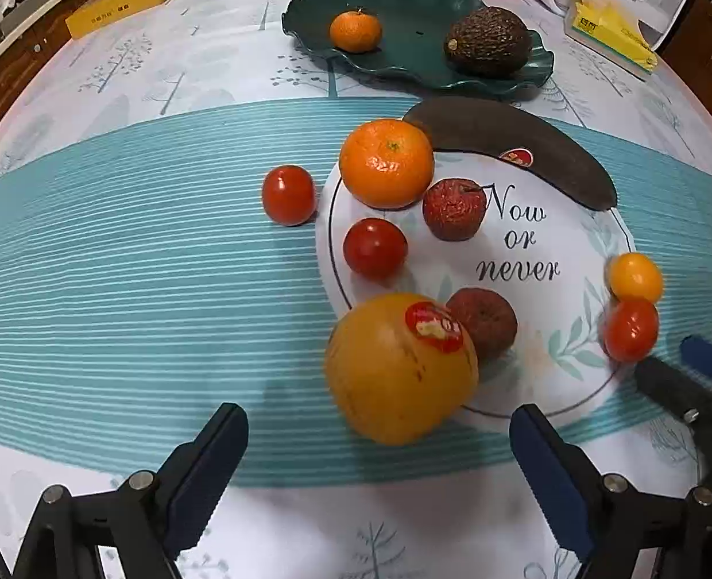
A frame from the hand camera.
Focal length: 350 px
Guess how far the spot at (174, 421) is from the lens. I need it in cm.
13.3 centimeters
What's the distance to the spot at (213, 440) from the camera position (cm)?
8.5 centimeters
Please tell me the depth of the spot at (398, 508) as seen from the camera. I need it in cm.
12.3 centimeters
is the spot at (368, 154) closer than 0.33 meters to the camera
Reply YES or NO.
YES
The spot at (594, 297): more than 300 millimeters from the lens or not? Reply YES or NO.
NO
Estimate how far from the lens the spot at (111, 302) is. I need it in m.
0.153 meters
